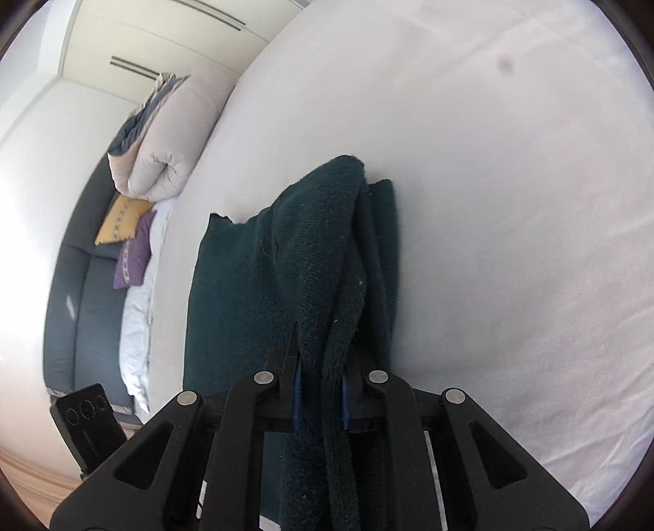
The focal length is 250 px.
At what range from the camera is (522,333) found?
0.08 meters

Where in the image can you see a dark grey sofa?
(78, 302)

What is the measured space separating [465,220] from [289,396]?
0.390 ft

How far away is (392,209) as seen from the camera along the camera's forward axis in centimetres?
14.6

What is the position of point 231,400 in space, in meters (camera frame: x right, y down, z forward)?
(-0.027, 0.041, 0.066)

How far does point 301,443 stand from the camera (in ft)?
0.30

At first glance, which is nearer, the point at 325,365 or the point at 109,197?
the point at 325,365

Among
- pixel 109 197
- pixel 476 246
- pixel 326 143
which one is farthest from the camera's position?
pixel 109 197

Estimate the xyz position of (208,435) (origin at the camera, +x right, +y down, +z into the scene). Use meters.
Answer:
(-0.035, 0.054, 0.061)

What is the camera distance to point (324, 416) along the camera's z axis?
8.5 centimetres

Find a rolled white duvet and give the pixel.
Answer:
[164,135]

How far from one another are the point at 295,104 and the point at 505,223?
0.33 m

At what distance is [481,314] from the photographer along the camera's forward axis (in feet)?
0.33

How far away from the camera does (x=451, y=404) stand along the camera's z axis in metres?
0.06

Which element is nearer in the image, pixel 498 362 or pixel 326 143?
pixel 498 362

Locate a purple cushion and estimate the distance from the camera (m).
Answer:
(135, 257), 0.999 m

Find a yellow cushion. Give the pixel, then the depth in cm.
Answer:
[121,219], 100.9 cm

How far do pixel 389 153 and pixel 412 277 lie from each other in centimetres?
9.4

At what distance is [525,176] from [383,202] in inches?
3.48

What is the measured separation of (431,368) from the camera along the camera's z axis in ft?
0.36

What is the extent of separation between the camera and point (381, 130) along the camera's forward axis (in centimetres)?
17.6
